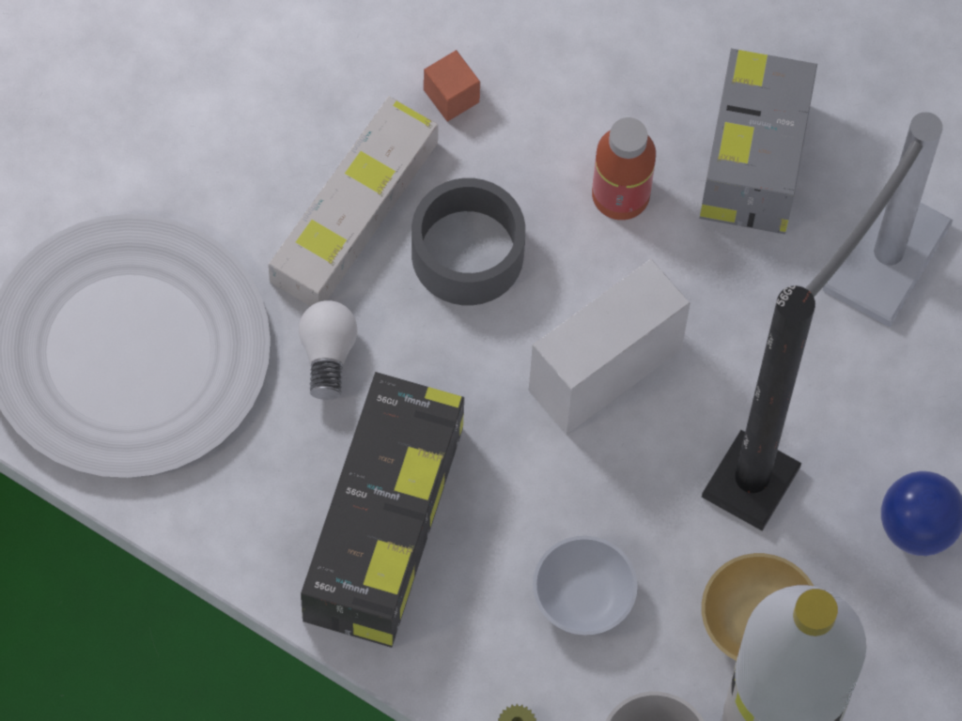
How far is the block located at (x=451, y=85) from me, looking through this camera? Approx. 306 centimetres.
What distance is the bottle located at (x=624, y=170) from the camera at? Approx. 299 centimetres.
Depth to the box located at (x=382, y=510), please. Approx. 289 centimetres.
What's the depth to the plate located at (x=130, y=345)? Approx. 301 centimetres.
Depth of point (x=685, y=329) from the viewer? Approx. 298 centimetres.
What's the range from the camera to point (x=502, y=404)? Approx. 300 centimetres.
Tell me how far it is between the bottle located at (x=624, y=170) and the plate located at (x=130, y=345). Approx. 42 centimetres.
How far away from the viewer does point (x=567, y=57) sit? Approx. 312 centimetres.
